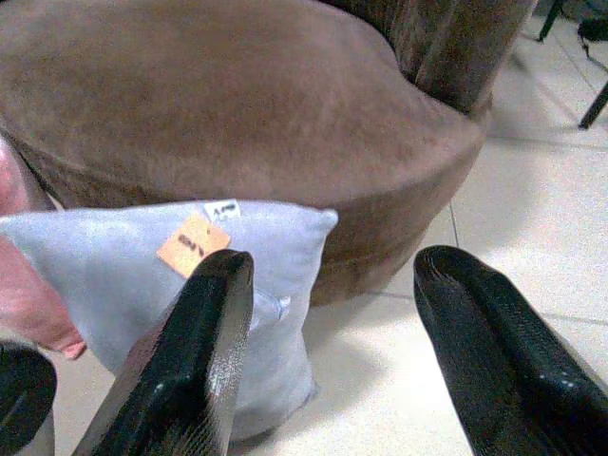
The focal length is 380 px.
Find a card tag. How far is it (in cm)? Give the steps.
Position in the image: (224, 209)
Edge pixels: (206, 213), (239, 207)
Span in pixels = sqrt((239 - 206)**2 + (213 - 207)**2) = 34 px
Actual span ~ 2.9 cm
Depth = focal length * actual span / span in pixels = 380 * 2.9 / 34 = 32.4 cm
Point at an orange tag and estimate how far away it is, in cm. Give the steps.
Position in the image: (197, 237)
Edge pixels: (173, 269), (213, 225)
Span in pixels = sqrt((213 - 173)**2 + (269 - 225)**2) = 59 px
Actual span ~ 4.9 cm
Depth = focal length * actual span / span in pixels = 380 * 4.9 / 59 = 31.6 cm
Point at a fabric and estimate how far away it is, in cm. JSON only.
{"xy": [96, 256], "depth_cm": 32.6}
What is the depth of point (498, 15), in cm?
40.9
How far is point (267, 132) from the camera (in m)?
0.419
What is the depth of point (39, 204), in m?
0.512
